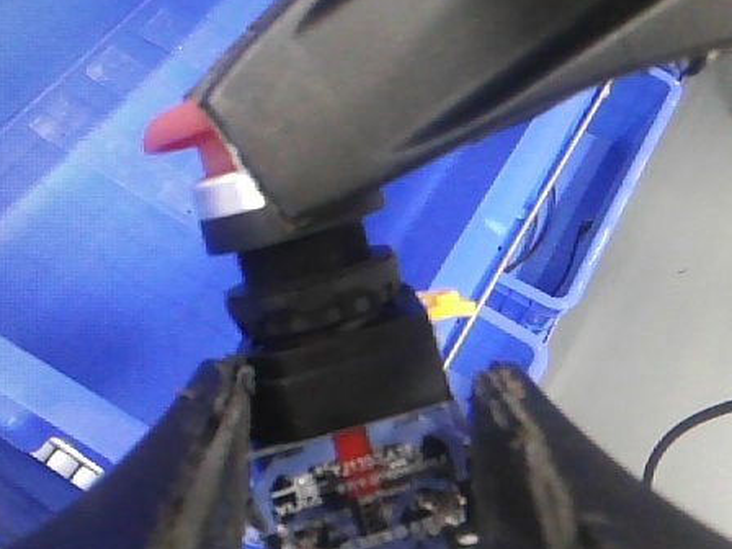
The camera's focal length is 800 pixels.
Distance from camera: which is greater, the spot at <229, 247> or the spot at <216, 507>? Format: JSON
=> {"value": "spot at <229, 247>"}
Say the depth of the spot at <205, 87>. I need it in centimetres. Format: JSON
=> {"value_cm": 10.9}
the spot at <721, 288> vs the spot at <384, 437>, which is further away
Format: JSON
=> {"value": "spot at <721, 288>"}
what depth is the spot at <355, 157> at
I need it in centimetres. Format: JSON
=> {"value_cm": 10.3}
The spot at <495, 378> is how far from the camera? I need it in centimetres. Format: JSON
=> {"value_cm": 10.7}
